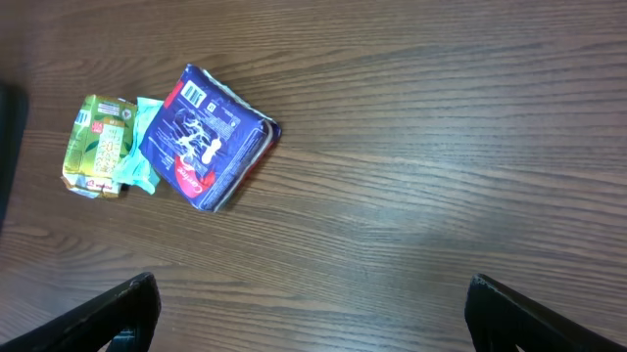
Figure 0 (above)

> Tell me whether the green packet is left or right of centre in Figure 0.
left
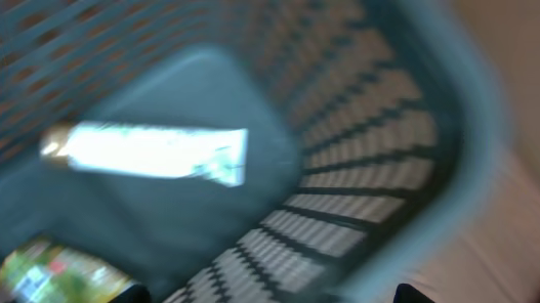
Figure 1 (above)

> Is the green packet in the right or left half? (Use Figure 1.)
left
